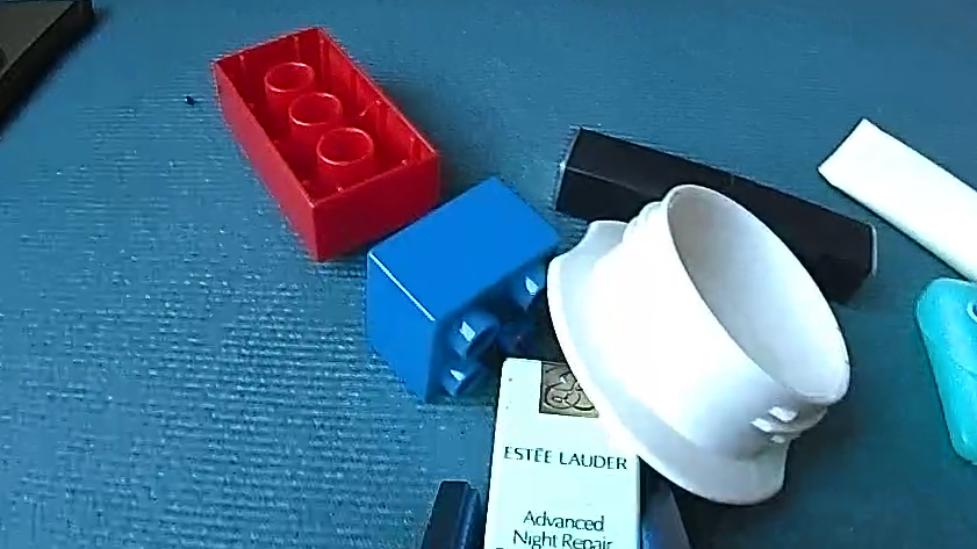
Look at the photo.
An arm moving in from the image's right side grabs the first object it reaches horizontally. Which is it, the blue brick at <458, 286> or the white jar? the white jar
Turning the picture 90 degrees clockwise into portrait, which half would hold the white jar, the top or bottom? bottom
